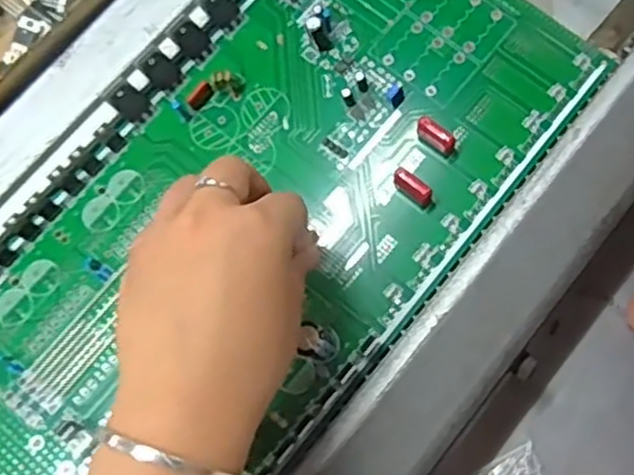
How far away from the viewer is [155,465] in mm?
247

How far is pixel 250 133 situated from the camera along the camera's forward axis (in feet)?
1.292

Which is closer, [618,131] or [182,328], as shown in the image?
[182,328]

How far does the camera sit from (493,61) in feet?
1.243

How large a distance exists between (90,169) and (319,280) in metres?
0.134

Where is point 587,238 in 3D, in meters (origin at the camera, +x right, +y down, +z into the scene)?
(0.135, 0.000, 0.335)

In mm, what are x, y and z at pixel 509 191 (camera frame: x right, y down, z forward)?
(101, -24, 359)

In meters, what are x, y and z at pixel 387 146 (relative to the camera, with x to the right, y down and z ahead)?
(0.039, -0.048, 0.378)

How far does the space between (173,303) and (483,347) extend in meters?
0.144

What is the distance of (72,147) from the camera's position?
392mm

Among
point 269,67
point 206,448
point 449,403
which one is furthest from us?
point 269,67

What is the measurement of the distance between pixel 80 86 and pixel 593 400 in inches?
12.74

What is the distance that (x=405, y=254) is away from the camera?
14.27 inches

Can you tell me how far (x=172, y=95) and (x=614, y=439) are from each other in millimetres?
309

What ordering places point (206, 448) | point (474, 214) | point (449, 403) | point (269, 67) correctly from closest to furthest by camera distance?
point (206, 448) → point (449, 403) → point (474, 214) → point (269, 67)

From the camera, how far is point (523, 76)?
1.226ft

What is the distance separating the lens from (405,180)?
1.184 ft

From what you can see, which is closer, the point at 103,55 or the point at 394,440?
the point at 394,440

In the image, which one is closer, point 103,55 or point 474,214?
point 474,214

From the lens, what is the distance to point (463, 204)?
0.362 meters

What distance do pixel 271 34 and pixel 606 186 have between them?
0.200 meters

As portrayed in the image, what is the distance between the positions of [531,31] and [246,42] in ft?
0.516

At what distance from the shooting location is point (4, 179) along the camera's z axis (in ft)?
1.303
